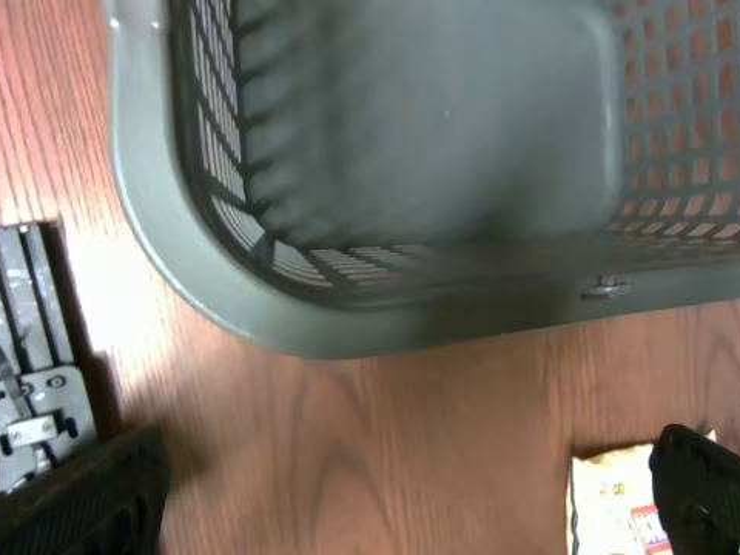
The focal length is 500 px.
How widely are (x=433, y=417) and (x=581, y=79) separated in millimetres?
354

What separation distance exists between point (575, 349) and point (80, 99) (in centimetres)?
50.4

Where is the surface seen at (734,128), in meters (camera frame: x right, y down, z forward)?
(0.285, -0.117, 0.369)

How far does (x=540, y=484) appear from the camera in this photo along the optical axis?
0.509 meters

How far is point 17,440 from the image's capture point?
362mm

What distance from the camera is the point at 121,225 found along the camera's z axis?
16.18 inches

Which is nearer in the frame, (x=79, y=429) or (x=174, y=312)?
(x=79, y=429)

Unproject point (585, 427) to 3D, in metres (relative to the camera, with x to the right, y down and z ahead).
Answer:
(0.232, 0.162, 0.521)

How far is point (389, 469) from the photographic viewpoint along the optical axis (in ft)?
1.536

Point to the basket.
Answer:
(370,293)

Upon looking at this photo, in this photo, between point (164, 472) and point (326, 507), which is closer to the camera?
point (164, 472)

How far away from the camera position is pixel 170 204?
0.160 metres

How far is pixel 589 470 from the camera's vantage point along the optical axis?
1.552 feet

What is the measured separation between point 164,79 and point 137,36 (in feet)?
0.046

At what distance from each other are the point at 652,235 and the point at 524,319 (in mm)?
269

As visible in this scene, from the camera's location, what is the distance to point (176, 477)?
0.424 meters

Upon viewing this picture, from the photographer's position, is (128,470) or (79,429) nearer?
(128,470)

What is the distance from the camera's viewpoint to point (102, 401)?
410 mm
